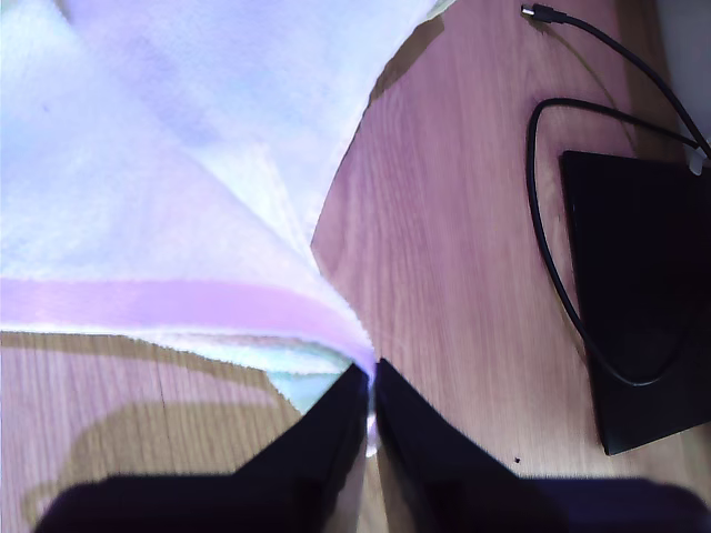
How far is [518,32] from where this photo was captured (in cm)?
30.3

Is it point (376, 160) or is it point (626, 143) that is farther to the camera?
point (626, 143)

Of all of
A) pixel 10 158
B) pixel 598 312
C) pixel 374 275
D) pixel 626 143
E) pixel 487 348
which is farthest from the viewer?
pixel 626 143

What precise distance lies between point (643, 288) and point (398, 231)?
0.183 meters

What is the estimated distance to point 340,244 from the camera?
0.221 meters

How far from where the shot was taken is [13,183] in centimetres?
14.8

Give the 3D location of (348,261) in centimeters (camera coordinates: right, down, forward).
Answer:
(-0.7, -0.3, 22.2)

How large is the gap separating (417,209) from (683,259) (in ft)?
0.718

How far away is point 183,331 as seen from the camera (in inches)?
5.97

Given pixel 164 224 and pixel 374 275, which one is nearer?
pixel 164 224

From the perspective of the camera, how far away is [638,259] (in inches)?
12.63

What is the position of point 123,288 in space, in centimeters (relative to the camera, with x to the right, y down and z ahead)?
(-7.2, 0.6, 15.3)

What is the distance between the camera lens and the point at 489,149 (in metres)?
0.277

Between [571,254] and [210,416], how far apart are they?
0.223 metres

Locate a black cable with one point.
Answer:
(538, 224)

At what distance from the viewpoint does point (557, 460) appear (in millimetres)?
271

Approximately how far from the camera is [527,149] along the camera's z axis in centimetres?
29.3

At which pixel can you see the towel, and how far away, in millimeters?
(168, 167), 167 millimeters

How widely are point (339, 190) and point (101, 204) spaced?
99mm
